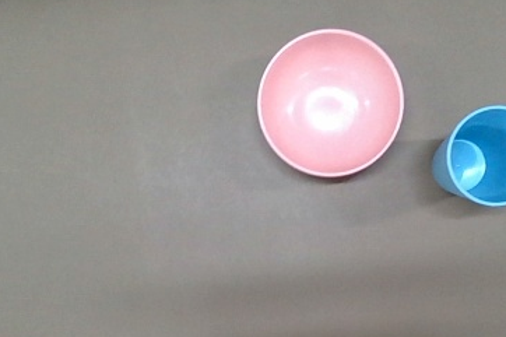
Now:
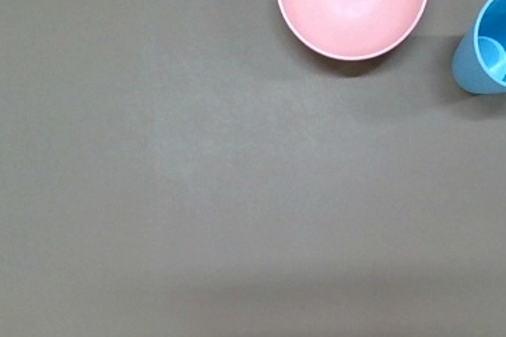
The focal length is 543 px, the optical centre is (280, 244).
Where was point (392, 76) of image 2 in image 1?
[374, 180]
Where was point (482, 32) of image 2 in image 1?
[458, 137]
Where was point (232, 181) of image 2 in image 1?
[226, 287]
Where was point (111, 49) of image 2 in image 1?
[105, 168]
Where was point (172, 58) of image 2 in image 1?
[164, 173]
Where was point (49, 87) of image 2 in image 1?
[49, 205]
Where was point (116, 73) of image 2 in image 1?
[112, 190]
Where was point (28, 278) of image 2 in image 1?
out of view
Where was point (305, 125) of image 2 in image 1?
[293, 230]
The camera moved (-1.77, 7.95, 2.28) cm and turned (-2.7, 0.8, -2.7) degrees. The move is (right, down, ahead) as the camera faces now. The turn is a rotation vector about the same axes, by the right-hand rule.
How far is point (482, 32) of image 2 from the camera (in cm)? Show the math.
Same point in image 1: (458, 137)
Lens distortion: small
Corrected for the turn = (458, 137) rotated by (2.7, -0.8, 2.7) degrees = (457, 119)
Parallax in y = 119 - 32 = 87 px
Pixels from centre = 119 - 244 = -125 px
Depth = (focal length * move down - pixels from centre * move ahead) / parallax = (543 * 7.95 - (-125) * 2.28) / 87 = (4316.85 - (-285)) / 87 = 4601.85 / 87 = 52.9 cm
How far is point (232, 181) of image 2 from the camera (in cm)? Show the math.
Same point in image 1: (226, 287)
Lens distortion: small
Corrected for the turn = (226, 287) rotated by (2.7, -0.8, 2.7) degrees = (217, 259)
Parallax in y = 259 - 181 = 78 px
Pixels from centre = 259 - 244 = 15 px
Depth = (focal length * move down - pixels from centre * move ahead) / parallax = (543 * 7.95 - 15 * 2.28) / 78 = (4316.85 - 34.2) / 78 = 4282.65 / 78 = 54.9 cm
